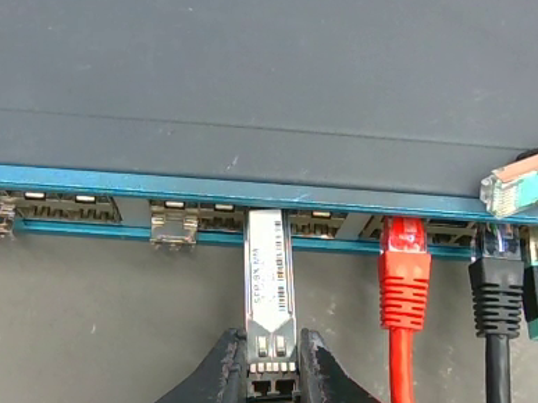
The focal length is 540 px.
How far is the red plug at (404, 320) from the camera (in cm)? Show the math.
Physical size: about 1.2 cm
Edge pixels: (381, 320), (423, 320)
Size in pixels = 423 - 381 = 42 px
Depth = focal length * physical size / size in pixels = 540 * 1.2 / 42 = 15.4 cm
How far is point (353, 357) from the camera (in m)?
0.176
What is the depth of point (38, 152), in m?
0.141
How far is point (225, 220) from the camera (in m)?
0.165
